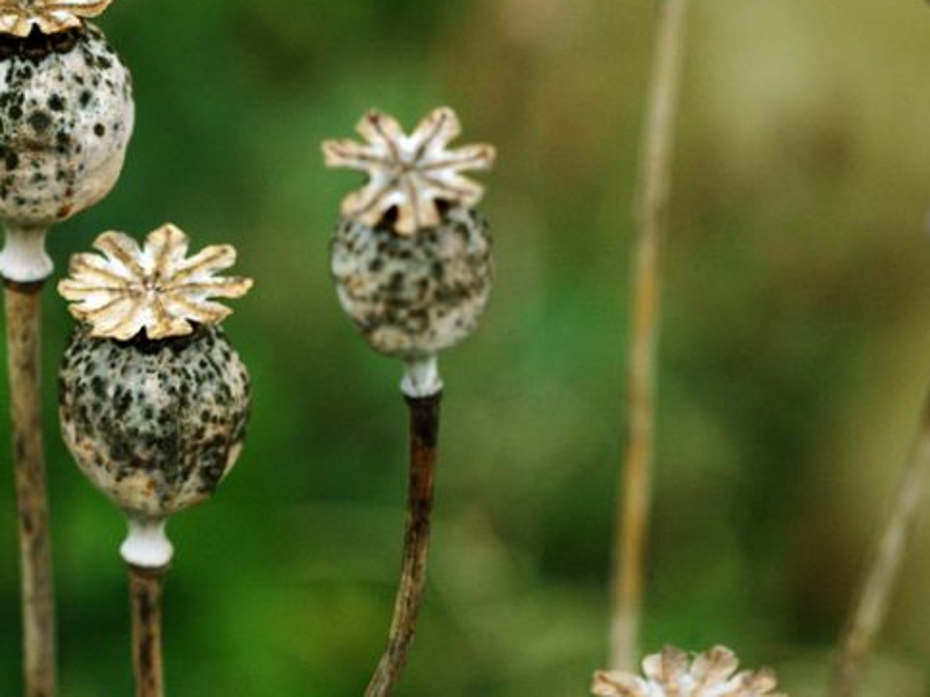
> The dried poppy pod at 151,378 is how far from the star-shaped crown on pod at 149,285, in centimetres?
1.4 cm.
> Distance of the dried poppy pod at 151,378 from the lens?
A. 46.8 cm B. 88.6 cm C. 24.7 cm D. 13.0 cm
A
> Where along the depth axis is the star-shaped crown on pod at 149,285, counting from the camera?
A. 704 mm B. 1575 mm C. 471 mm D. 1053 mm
C
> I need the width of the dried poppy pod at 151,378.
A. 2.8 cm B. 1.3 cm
A
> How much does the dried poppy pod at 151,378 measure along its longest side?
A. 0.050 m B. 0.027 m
A
